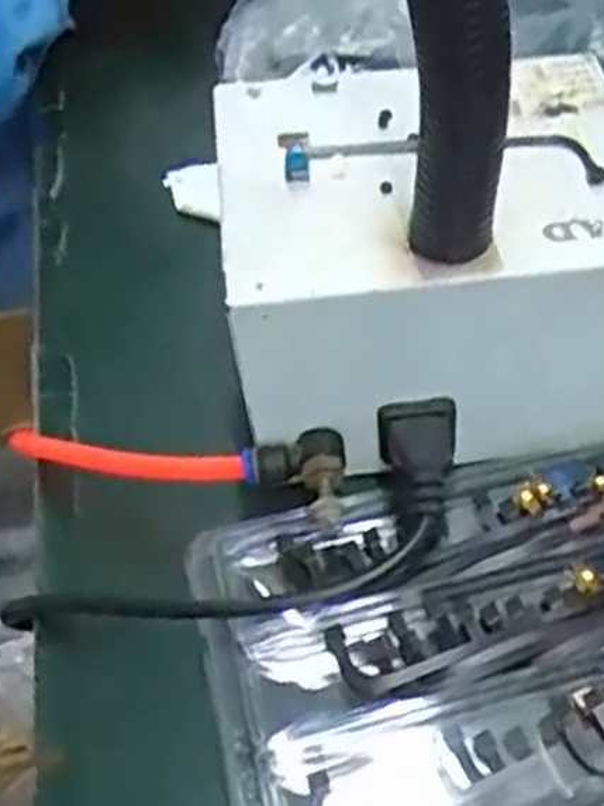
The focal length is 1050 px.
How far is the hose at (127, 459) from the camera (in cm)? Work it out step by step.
Edges: (7, 444), (247, 474)
True size ≈ 9.3 cm
Apparent size = √((247 − 7)² + (474 − 444)²) = 242 px
Distance = focal length × true size ÷ apparent size = 1050 × 9.3 ÷ 242 = 40.4 cm
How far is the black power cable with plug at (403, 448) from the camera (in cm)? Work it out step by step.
Edges: (18, 629), (455, 402)
True size ≈ 17.4 cm
Apparent size = √((455 − 18)² + (629 − 402)²) = 492 px
Distance = focal length × true size ÷ apparent size = 1050 × 17.4 ÷ 492 = 37.1 cm
